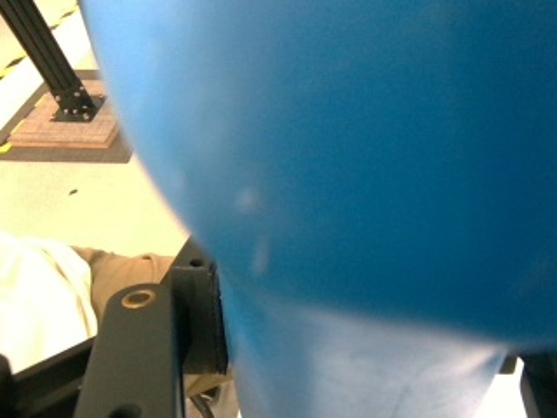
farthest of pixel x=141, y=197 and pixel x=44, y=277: Pixel x=141, y=197
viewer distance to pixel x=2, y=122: 1.75m
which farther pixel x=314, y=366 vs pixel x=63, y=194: Pixel x=63, y=194
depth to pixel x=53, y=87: 1.65m
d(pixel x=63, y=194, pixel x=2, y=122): 0.66m
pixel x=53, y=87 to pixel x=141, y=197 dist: 0.73m
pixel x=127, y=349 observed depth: 0.06m
